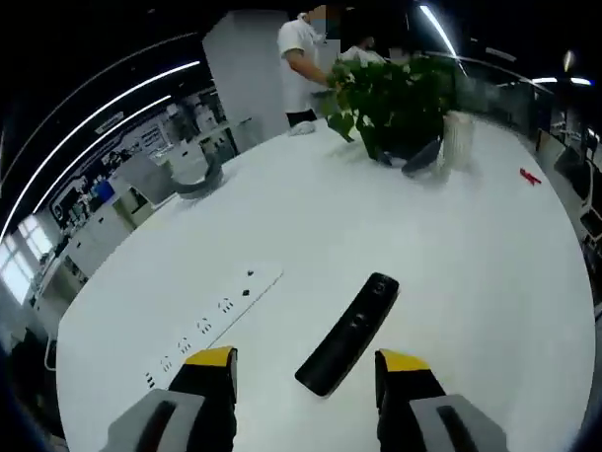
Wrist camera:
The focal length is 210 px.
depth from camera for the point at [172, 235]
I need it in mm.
460mm
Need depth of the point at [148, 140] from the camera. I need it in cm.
344cm
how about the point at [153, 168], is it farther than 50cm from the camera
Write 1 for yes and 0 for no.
1
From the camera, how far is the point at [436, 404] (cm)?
4cm
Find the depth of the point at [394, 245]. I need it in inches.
11in
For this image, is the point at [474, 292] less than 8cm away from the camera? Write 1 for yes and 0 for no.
0
